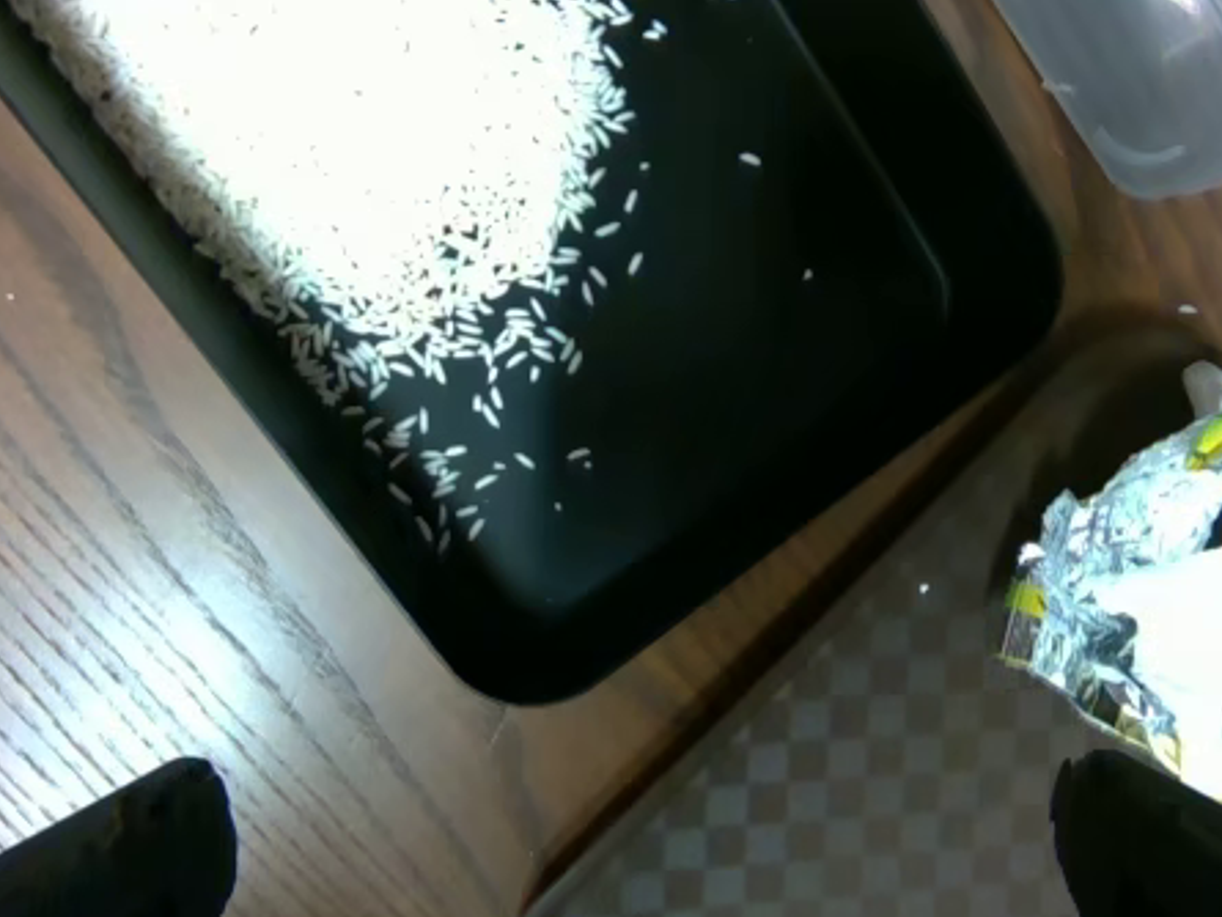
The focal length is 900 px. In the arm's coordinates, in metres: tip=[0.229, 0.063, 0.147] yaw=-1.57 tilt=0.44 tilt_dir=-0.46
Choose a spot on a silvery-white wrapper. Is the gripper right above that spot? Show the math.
Silvery-white wrapper: pixel (1184, 621)
Going straight down, the gripper lands at: (521, 572)
Offset right in the image: about 0.184 m
Offset up in the image: about -0.014 m
Image right, in the arm's axes = (cos(yaw), sin(yaw)) = (cos(-1.57), sin(-1.57)) = (0.001, -1.000)
Image up, in the arm's axes = (-sin(yaw), cos(yaw)) = (1.000, 0.001)
Move = offset right * image right + offset up * image up = 0.184 * (0.001, -1.000) + (-0.014) * (1.000, 0.001) = (-0.014, -0.184) m
Target = tip + move = (0.229, 0.063) + (-0.014, -0.184) = (0.215, -0.121) m
Length of the move = sqrt((-0.014)^2 + (-0.184)^2) = 0.185 m
Lined up (within 0.02 m)? 0.185 >= 0.02, so no
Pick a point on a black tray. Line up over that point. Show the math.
Black tray: pixel (770, 377)
Going straight down, the gripper lands at: (521, 572)
Offset right in the image: about 0.070 m
Offset up in the image: about 0.054 m
Image right, in the arm's axes = (cos(yaw), sin(yaw)) = (cos(-1.57), sin(-1.57)) = (0.001, -1.000)
Image up, in the arm's axes = (-sin(yaw), cos(yaw)) = (1.000, 0.001)
Move = offset right * image right + offset up * image up = 0.070 * (0.001, -1.000) + 0.054 * (1.000, 0.001) = (0.054, -0.070) m
Target = tip + move = (0.229, 0.063) + (0.054, -0.070) = (0.283, -0.007) m
Length of the move = sqrt(0.054^2 + (-0.070)^2) = 0.088 m
Lined up already (within 0.02 m)? 0.088 >= 0.02, so no
